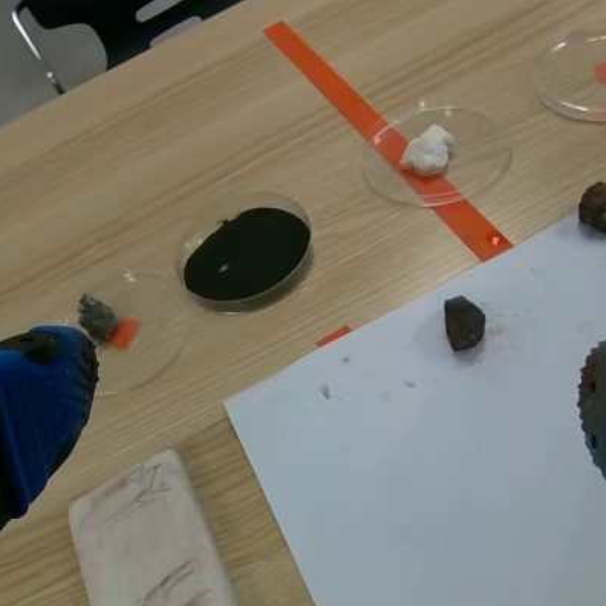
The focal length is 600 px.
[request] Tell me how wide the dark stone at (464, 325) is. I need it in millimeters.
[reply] 20 millimeters
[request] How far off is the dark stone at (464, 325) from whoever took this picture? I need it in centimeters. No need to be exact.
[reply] 30 centimeters
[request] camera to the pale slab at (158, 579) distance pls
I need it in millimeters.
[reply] 271 millimeters
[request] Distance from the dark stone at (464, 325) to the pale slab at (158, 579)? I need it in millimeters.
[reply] 189 millimeters
